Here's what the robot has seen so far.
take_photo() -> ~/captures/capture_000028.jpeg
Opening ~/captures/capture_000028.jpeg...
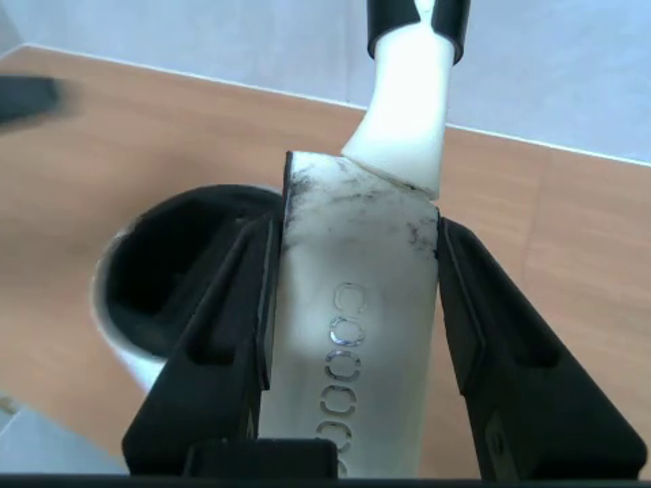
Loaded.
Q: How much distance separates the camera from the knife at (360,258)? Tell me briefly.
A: I'd say 12.5 cm.
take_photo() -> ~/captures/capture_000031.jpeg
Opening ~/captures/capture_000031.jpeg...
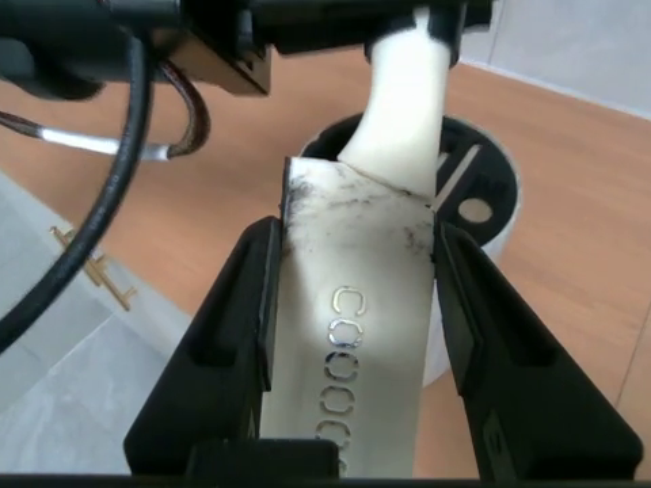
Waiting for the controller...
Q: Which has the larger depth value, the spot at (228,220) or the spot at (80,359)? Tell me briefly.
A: The spot at (80,359) sits farther back.
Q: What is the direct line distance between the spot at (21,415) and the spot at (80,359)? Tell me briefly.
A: ~19.8 cm
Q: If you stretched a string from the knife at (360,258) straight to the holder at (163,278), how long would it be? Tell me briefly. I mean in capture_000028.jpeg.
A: My estimate is 21.9 cm.
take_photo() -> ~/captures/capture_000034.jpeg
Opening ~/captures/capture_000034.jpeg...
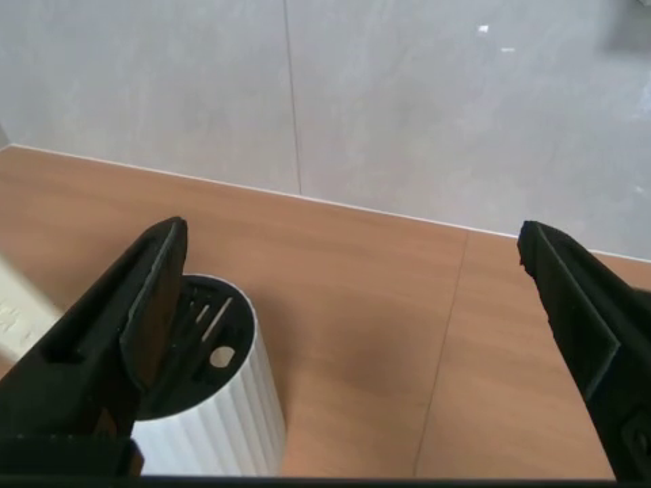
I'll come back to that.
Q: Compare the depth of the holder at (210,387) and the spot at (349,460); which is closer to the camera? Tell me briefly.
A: The holder at (210,387) is closer.
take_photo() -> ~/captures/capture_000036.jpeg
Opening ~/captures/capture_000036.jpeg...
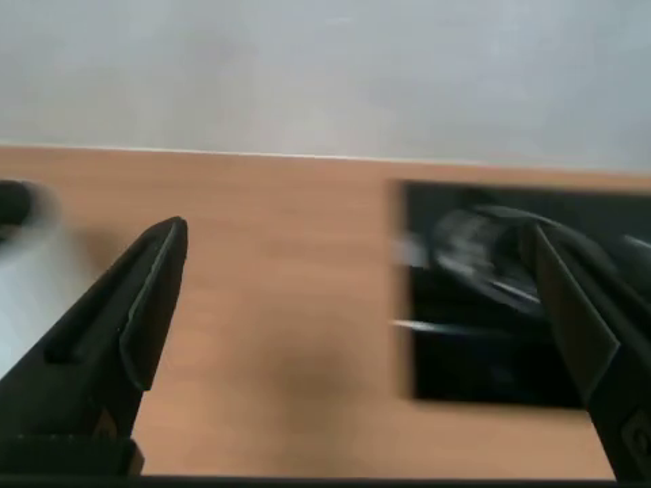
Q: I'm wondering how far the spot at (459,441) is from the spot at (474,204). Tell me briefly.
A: Roughly 36.6 cm in a straight line.
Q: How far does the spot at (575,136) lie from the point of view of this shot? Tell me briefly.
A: 72.6 cm.
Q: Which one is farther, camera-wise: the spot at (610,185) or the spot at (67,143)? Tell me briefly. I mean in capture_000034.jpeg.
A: The spot at (67,143).
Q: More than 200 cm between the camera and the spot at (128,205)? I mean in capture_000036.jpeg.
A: No
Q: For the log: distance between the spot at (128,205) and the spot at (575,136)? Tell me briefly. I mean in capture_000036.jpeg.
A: Approximately 75.6 cm.
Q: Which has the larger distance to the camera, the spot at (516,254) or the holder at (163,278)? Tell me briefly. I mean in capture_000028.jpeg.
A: The spot at (516,254) lies farther out.
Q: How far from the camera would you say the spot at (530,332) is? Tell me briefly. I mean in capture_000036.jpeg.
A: I'd estimate 53.1 cm.
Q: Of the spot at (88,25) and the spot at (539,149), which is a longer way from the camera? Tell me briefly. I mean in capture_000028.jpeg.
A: The spot at (88,25), I'd say.
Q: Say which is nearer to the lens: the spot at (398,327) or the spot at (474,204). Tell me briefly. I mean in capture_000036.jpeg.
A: The spot at (398,327), by the look of it.
